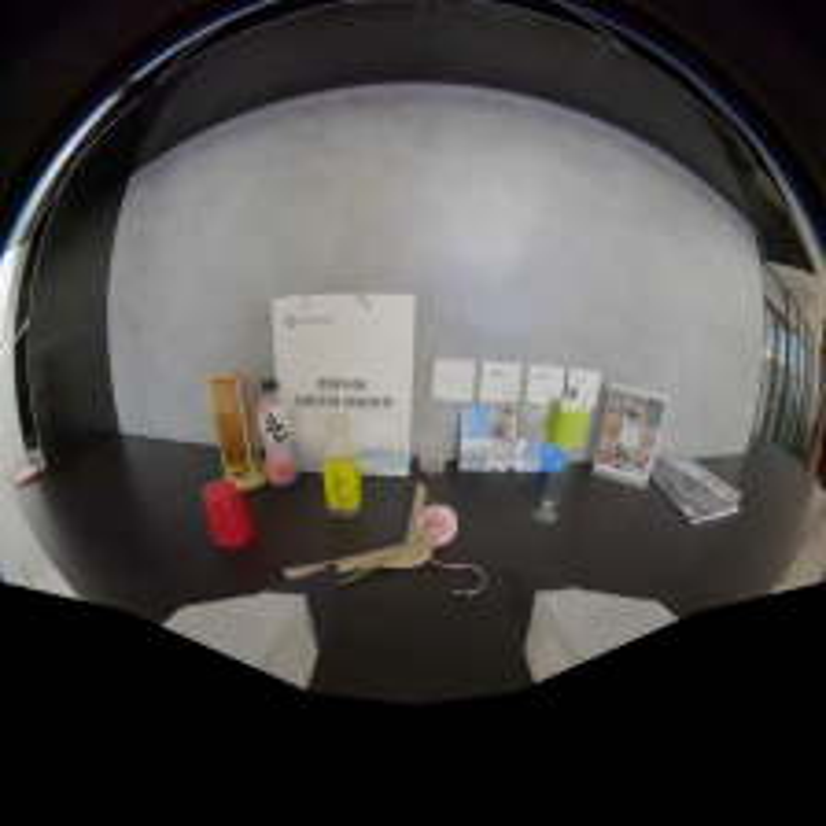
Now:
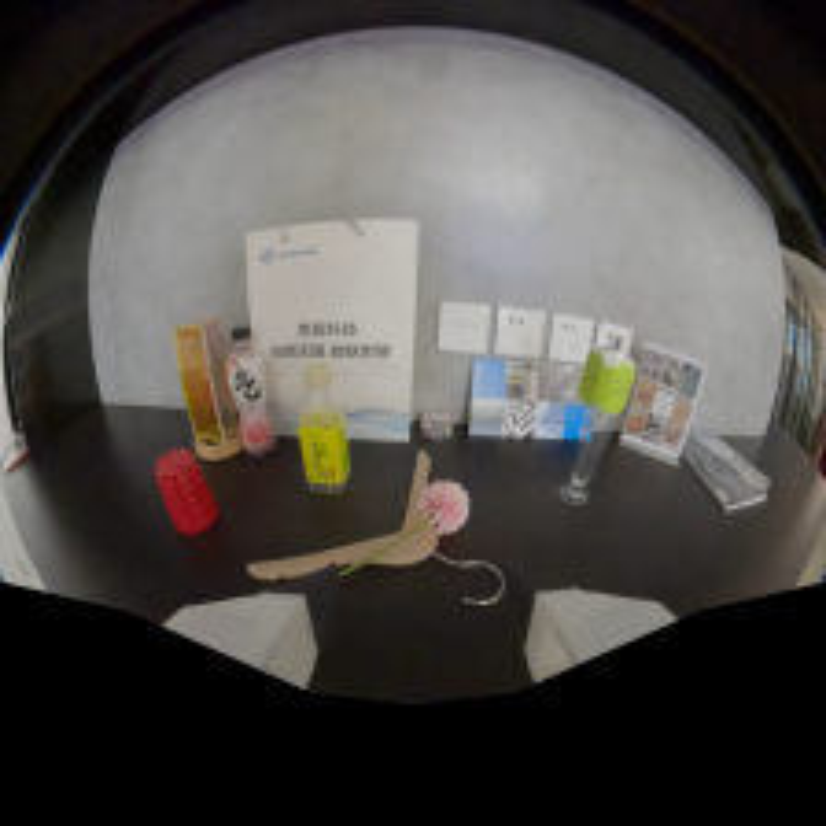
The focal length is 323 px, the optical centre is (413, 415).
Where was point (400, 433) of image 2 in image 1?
[401, 469]
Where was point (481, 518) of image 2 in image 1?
[467, 533]
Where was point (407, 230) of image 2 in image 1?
[406, 303]
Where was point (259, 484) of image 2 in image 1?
[286, 510]
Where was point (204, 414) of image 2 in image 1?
[235, 451]
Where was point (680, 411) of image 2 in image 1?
[646, 440]
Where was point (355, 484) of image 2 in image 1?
[366, 509]
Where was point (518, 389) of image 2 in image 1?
[500, 430]
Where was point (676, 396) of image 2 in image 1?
[642, 428]
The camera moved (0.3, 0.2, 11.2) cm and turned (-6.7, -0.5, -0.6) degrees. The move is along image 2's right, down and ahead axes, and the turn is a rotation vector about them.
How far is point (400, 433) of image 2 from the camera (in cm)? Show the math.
In image 1: (401, 469)
Lens distortion: small
With the camera's turn undone = (401, 469) rotated by (6.7, 0.5, 0.6) degrees = (404, 431)
Parallax in x = 404 - 400 = 4 px, too small to triangulate
Depth ≈ 54.6 cm
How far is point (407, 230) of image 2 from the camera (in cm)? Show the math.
In image 1: (406, 303)
Lens distortion: too large to triangulate
Depth ≈ 38.1 cm
